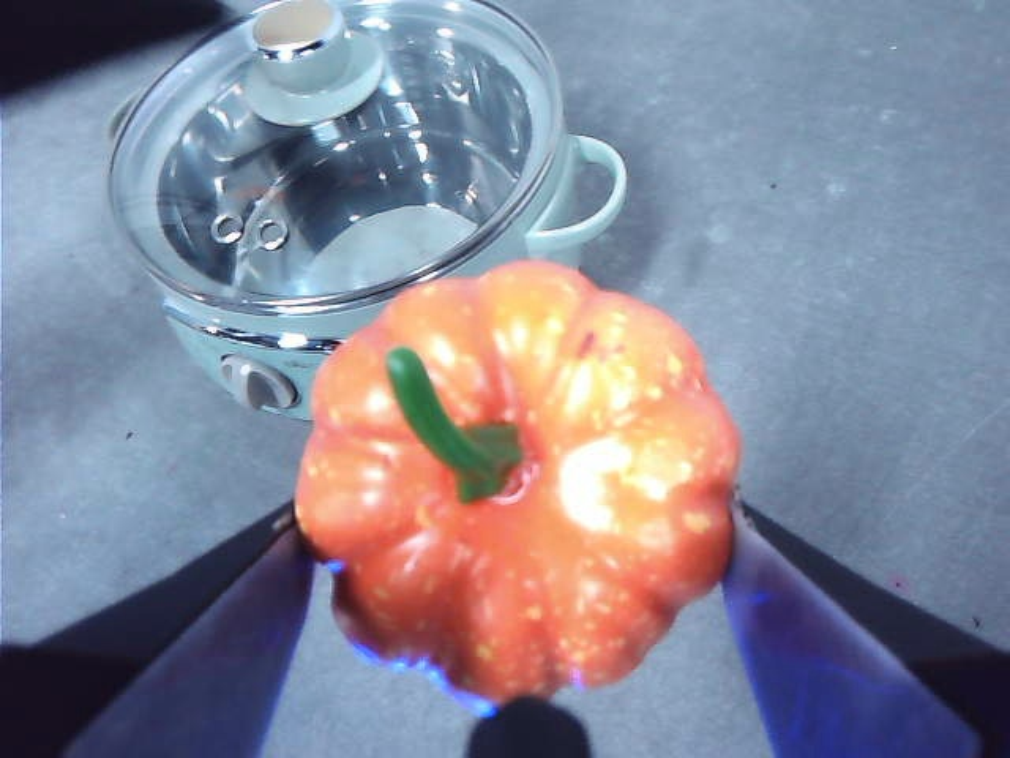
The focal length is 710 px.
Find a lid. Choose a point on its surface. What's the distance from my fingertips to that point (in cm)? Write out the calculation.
Where the fingertips would meet: pixel (516, 513), depth: about 13.4 cm
Lid: pixel (332, 153), depth: about 47.8 cm
Ahead = object depth - fingertip depth = 47.8 - 13.4 = 34.4 cm
Right of the fingertips: about -12.4 cm
Down from the fingertips: about -17.5 cm
Straight-line distance = sqrt(ahead^2 + right^2 + down^2) = sqrt(34.4^2 + (-12.4)^2 + (-17.5)^2) = 40.5 cm
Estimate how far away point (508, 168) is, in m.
0.431
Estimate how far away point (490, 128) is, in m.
0.429
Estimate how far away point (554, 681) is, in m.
0.116
